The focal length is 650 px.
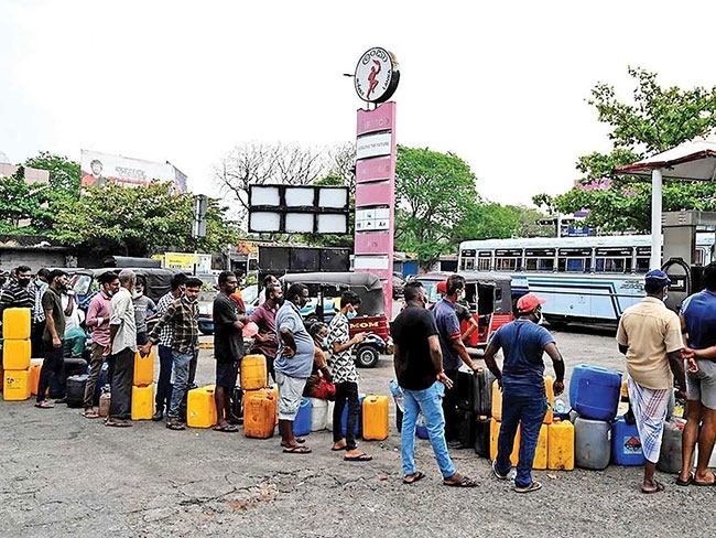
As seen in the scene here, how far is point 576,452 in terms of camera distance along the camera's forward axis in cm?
652

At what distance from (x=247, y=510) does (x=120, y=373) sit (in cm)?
354

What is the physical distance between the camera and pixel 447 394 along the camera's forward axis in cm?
734

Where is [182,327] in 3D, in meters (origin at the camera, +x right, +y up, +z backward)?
(-2.12, -0.71, -7.86)

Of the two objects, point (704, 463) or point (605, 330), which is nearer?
point (704, 463)

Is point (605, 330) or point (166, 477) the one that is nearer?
point (166, 477)

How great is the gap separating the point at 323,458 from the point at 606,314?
17.1 m

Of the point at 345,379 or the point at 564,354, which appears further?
the point at 564,354

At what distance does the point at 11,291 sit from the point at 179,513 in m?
6.41

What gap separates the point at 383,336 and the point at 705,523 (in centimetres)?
931

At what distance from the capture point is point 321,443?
24.1ft

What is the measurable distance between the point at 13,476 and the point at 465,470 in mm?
4266

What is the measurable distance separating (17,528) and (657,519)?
16.2 ft

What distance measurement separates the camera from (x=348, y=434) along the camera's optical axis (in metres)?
6.84

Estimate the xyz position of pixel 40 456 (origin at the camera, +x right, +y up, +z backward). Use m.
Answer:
(-3.26, -1.93, -6.69)

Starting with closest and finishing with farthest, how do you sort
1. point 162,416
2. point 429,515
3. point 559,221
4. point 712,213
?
point 429,515 → point 162,416 → point 712,213 → point 559,221

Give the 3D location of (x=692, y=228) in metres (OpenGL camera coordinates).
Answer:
(5.36, 0.65, -10.46)

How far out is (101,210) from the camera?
3450 centimetres

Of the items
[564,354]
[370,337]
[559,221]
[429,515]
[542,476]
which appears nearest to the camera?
[429,515]

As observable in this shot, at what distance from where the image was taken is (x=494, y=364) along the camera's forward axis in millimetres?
6168

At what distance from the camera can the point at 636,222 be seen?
23.1 meters

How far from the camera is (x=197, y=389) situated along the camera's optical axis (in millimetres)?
8195

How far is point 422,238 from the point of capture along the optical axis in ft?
177
